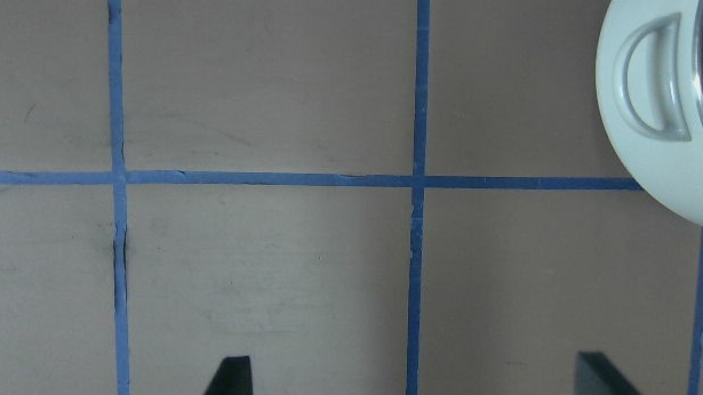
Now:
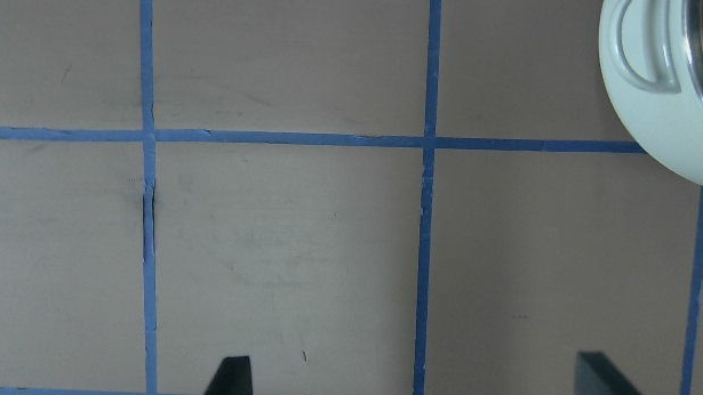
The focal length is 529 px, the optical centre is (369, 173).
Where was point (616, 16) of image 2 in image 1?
[622, 59]
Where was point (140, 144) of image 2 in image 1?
[109, 187]
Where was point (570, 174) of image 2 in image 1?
[567, 213]
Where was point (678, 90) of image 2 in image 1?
[688, 139]
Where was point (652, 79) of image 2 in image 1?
[659, 126]
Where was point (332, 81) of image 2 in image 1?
[314, 118]
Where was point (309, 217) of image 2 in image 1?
[291, 262]
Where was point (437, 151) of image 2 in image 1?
[426, 190]
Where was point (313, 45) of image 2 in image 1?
[294, 80]
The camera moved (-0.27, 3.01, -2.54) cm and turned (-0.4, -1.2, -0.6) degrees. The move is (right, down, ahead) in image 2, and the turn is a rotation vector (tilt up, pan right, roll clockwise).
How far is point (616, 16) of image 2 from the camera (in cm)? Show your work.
Same point in image 1: (622, 59)
Lens distortion: small
Without the rotation = (622, 59) rotated by (0.4, 1.2, 0.6) degrees = (637, 57)
Disparity in y = 57 - 16 = 41 px
Pixels from centre = 57 - 173 = -116 px
Depth = (focal length * move down - pixels from centre * move ahead) / disparity = (529 * 3.01 - (-116) * (-2.54)) / 41 = (1592.29 - 294.64) / 41 = 1297.65 / 41 = 31.7 cm
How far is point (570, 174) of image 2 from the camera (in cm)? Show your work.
Same point in image 1: (567, 213)
Lens distortion: small
Without the rotation = (567, 213) rotated by (0.4, 1.2, 0.6) degrees = (579, 212)
Disparity in y = 212 - 174 = 38 px
Pixels from centre = 212 - 173 = 39 px
Depth = (focal length * move down - pixels from centre * move ahead) / disparity = (529 * 3.01 - 39 * (-2.54)) / 38 = (1592.29 - (-99.06)) / 38 = 1691.35 / 38 = 44.5 cm
